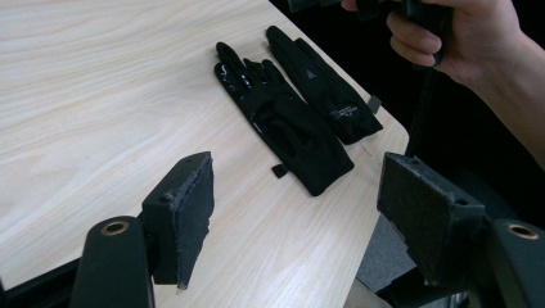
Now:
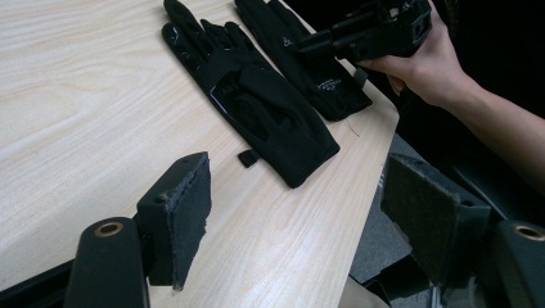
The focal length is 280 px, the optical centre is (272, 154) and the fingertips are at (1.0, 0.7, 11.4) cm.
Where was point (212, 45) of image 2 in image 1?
[252, 79]
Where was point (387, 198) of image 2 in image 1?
[384, 197]
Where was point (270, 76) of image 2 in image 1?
[298, 104]
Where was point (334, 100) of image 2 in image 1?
[351, 125]
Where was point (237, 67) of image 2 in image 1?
[271, 97]
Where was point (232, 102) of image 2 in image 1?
[267, 125]
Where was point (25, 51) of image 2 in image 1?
[123, 87]
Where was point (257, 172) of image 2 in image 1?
[286, 182]
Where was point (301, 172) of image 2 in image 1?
[321, 183]
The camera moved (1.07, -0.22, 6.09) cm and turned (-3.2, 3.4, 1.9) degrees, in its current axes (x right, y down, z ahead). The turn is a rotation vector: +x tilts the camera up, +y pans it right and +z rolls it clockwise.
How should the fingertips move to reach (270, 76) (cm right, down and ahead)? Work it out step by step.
Match in image 1: (298, 104)
Lens distortion: small, but the parallax is too slight for a reliable depth
Estimated depth ≈ 28.2 cm
Right of the camera = (x - centre x) · depth / focal length = (270 - 272) · 28.2 / 280 = -0.2 cm
Down from the camera = (y - centre y) · depth / focal length = (76 - 154) · 28.2 / 280 = -7.9 cm
From the fingertips = (right, down, depth) - fingertips = (-0.2, -7.9, 28.2) - (1.0, 0.7, 11.4) = (-1.2, -8.6, 16.8) cm
Would the fingertips close on that exact spot? no
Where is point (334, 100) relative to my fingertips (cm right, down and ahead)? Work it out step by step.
Match in image 1: (351, 125)
Lens distortion: small
Corrected for the turn = (351, 125) rotated by (3.2, -3.4, -1.9) degrees = (333, 107)
Shift in y = 107 - 100 = 7 px, too small to triangulate
Estimated depth ≈ 31.9 cm
Right of the camera = (x - centre x) · depth / focal length = (334 - 272) · 31.9 / 280 = 7.1 cm
Down from the camera = (y - centre y) · depth / focal length = (100 - 154) · 31.9 / 280 = -6.2 cm
From the fingertips = (right, down, depth) - fingertips = (7.1, -6.2, 31.9) - (1.0, 0.7, 11.4) = (6.1, -6.9, 20.5) cm
Would the fingertips close on that exact spot? no
